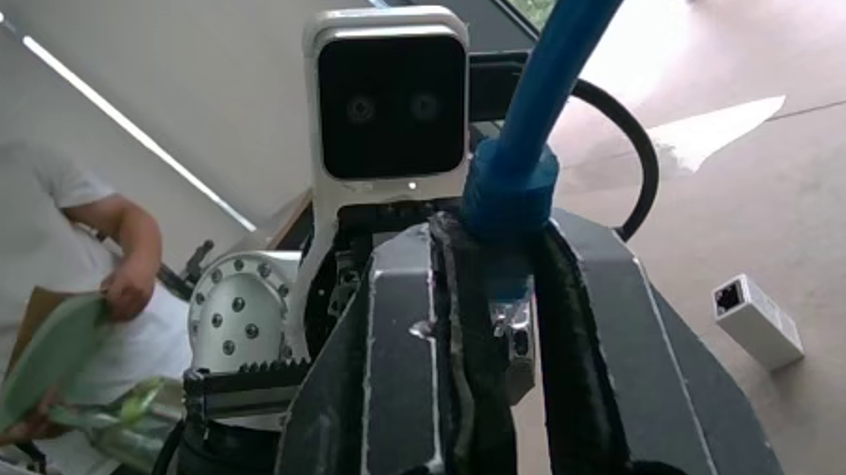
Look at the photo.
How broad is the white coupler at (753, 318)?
Looks like 2.1 cm.
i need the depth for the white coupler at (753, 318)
29.0 cm.
